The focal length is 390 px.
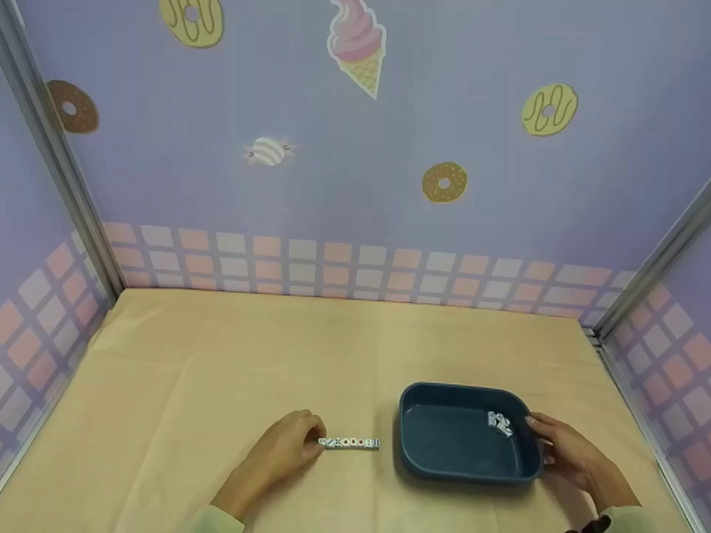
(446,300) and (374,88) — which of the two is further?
(446,300)

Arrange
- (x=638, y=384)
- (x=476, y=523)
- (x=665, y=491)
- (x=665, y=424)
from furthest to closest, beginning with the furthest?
1. (x=638, y=384)
2. (x=665, y=424)
3. (x=665, y=491)
4. (x=476, y=523)

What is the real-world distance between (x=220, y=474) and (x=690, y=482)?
0.886 meters

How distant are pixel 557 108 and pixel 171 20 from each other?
626 millimetres

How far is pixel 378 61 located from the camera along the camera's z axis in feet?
2.022

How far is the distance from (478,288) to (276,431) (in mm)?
565

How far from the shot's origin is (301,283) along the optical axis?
36.67 inches

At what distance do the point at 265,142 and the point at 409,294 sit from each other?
47.7cm

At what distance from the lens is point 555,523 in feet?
2.055

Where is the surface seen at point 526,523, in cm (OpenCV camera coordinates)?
(28.0, 42.0, 62.1)

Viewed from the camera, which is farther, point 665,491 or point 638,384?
point 638,384

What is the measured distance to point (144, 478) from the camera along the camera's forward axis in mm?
625

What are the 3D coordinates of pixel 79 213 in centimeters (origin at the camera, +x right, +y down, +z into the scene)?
(-53.9, -10.4, 77.6)

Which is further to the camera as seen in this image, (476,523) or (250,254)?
(250,254)

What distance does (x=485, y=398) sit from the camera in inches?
30.64

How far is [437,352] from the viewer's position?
2.820 ft

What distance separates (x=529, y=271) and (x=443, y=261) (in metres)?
0.205

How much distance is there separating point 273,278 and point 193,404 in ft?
1.052

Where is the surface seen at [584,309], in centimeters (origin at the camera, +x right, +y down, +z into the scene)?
(58.1, 11.0, 96.9)

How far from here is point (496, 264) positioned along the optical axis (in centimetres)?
88.0

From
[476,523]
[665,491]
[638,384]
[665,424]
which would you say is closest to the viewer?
[476,523]

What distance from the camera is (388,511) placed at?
0.617m

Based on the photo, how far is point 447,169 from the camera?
73.6cm
